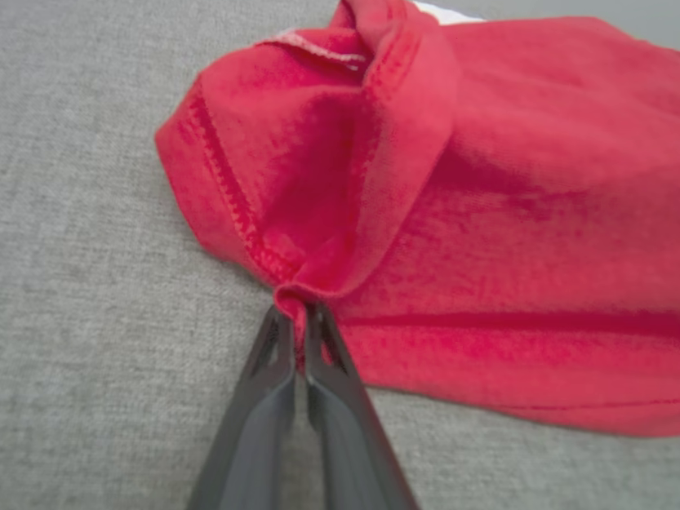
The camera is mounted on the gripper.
**Question:** distance camera the surface at (25, 364)
I need it in centimetres. Format: JSON
**Answer:** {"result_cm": 7.6}

**Question:** From the surface at (660, 404), how far is the surface at (37, 318), in centimetres? Format: JSON
**Answer:** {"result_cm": 16.2}

**Question:** Say the depth of the surface at (523, 65). I need it in centimetres. Format: JSON
**Answer:** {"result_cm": 13.7}

**Question:** How far off is the surface at (165, 172) from whoever took this picture, in centimetres? Format: JSON
**Answer:** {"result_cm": 10.5}

